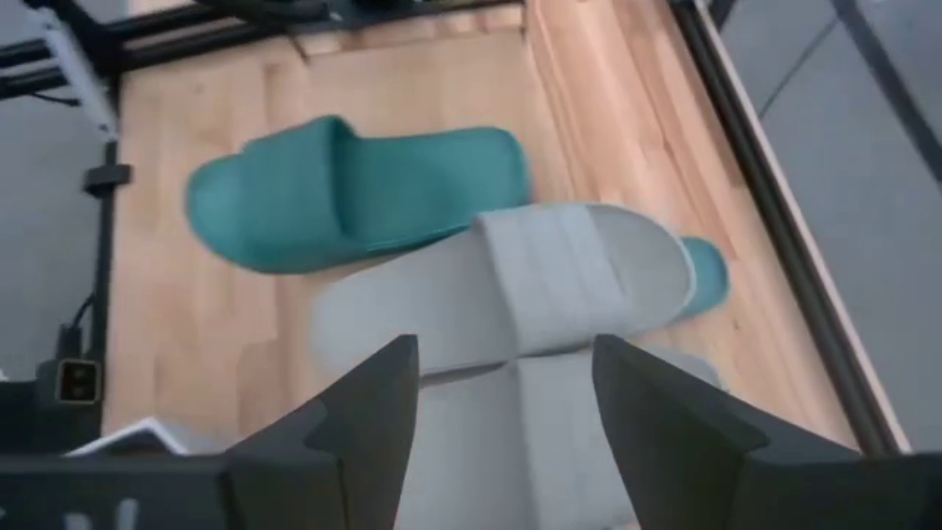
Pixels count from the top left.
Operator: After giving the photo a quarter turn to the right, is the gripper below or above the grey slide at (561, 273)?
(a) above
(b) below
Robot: (a) above
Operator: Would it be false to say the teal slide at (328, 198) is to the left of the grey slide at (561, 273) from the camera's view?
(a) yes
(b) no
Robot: (b) no
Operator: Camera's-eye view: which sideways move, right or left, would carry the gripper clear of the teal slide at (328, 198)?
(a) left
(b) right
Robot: (b) right
